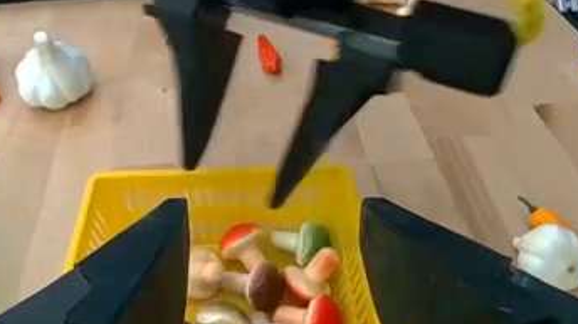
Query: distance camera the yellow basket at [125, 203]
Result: 31.7 cm
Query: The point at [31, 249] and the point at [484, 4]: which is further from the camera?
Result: the point at [484, 4]
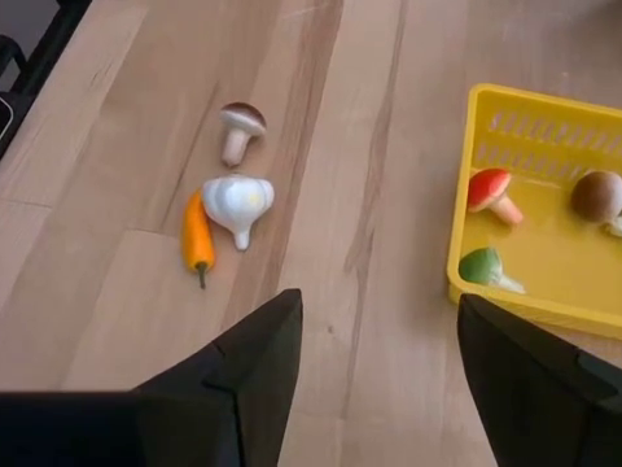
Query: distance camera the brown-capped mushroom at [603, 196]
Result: 21.5 cm
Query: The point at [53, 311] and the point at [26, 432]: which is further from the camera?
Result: the point at [53, 311]
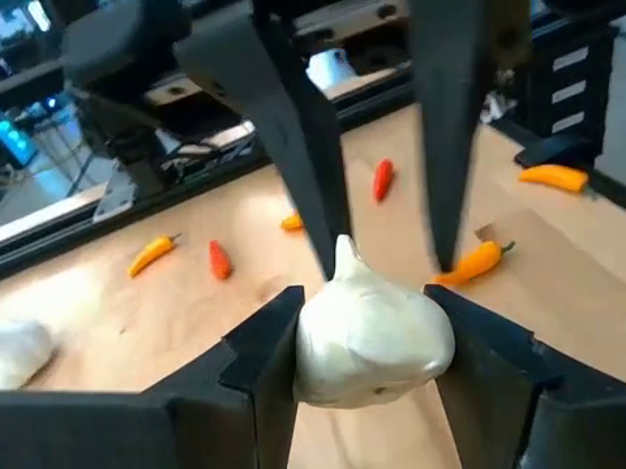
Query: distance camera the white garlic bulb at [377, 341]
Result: 7.9 cm
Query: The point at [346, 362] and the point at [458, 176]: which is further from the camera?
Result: the point at [458, 176]
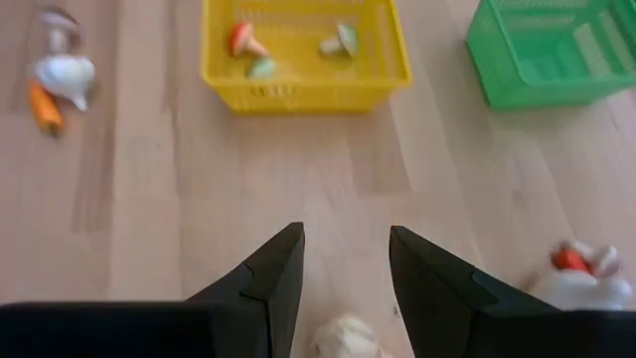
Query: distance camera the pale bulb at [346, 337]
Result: 19.6 cm
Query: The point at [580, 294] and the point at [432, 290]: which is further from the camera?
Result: the point at [580, 294]
